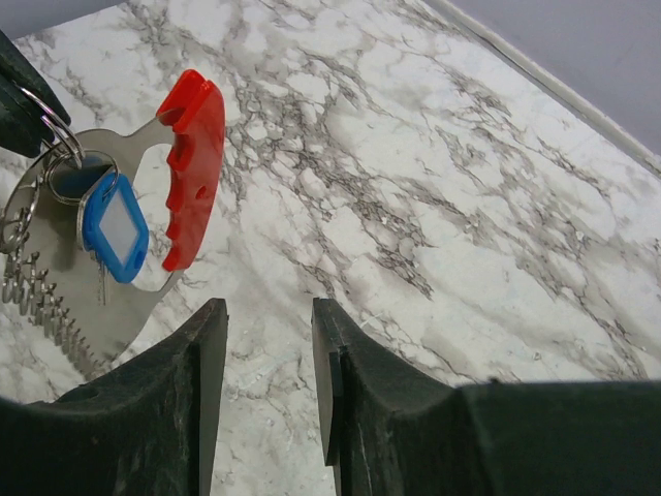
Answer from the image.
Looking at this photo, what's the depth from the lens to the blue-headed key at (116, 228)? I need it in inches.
approximately 4.7 in
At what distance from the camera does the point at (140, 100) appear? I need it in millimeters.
approximately 494 mm
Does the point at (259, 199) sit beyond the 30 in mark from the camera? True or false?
false
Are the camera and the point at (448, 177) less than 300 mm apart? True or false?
false
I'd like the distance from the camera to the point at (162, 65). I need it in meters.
approximately 0.527 m
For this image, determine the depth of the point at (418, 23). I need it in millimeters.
approximately 630 mm
